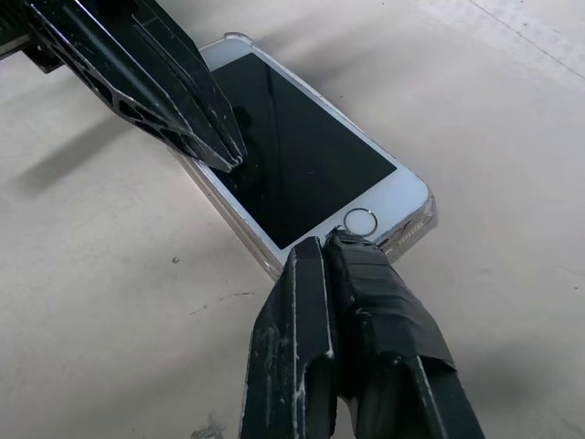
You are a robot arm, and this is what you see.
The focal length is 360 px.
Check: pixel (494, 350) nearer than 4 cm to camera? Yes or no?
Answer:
No
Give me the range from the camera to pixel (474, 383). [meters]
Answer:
Estimated at 0.094 m.
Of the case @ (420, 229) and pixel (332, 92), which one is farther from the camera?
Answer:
Pixel (332, 92) sits farther back.
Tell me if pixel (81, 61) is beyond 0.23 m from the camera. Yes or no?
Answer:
No
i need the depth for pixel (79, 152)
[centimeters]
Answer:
13.7 cm or so.
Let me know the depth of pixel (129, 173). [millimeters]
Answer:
Maybe 131 mm.
